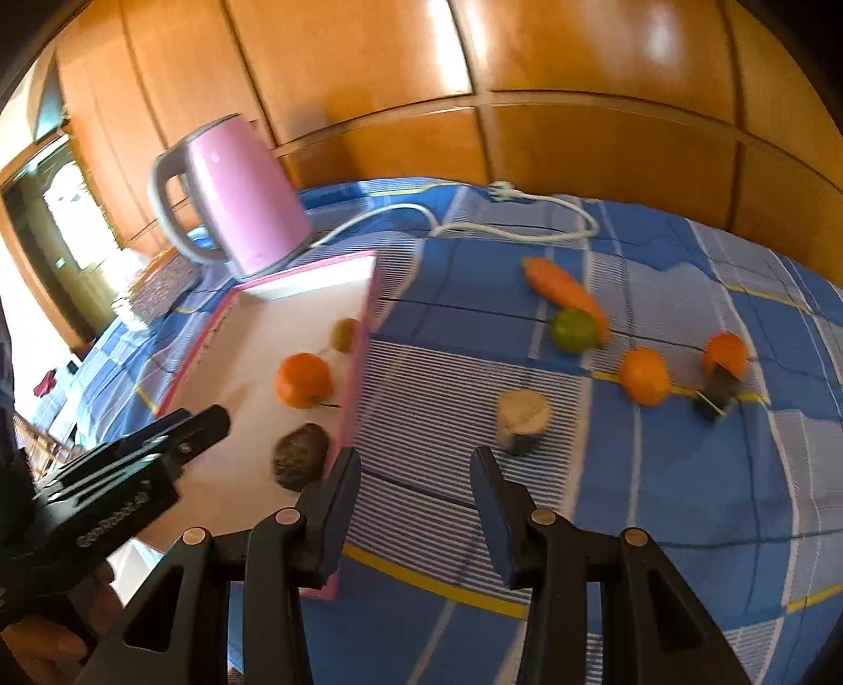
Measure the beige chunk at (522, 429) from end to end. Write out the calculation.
Actual size ≈ 3.7 cm
Opposite edges: (521, 454), (525, 388)
Apparent size = √((525 − 521)² + (454 − 388)²) = 66 px
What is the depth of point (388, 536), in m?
0.155
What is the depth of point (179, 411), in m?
0.161
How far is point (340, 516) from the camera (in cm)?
8.5
